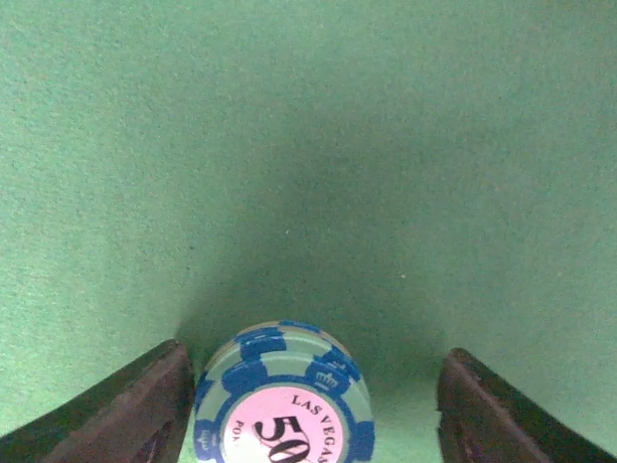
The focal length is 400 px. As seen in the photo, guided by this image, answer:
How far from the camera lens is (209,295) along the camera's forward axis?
0.309ft

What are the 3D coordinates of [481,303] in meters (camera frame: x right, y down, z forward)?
(0.042, 0.018, 0.096)

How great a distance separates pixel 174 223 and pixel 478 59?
7.8cm

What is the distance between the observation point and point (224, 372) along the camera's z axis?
0.084 metres

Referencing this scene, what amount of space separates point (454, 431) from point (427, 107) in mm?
71

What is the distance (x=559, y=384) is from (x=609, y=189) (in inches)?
1.99

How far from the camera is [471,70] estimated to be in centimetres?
8.6

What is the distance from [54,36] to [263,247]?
0.063 m

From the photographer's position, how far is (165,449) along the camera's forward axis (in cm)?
8.2

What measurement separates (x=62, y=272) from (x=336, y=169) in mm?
68

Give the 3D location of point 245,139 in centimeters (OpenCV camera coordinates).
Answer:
(-1.4, -2.1, 8.8)

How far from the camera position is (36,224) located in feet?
0.297

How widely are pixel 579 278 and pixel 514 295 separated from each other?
0.016 meters

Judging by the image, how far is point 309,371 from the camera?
8.3 centimetres

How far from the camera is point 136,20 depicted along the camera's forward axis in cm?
8.3

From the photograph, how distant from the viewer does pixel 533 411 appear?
0.062m

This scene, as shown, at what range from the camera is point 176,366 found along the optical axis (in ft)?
0.278

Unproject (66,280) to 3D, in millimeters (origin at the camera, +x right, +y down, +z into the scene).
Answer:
(-57, 11, 93)
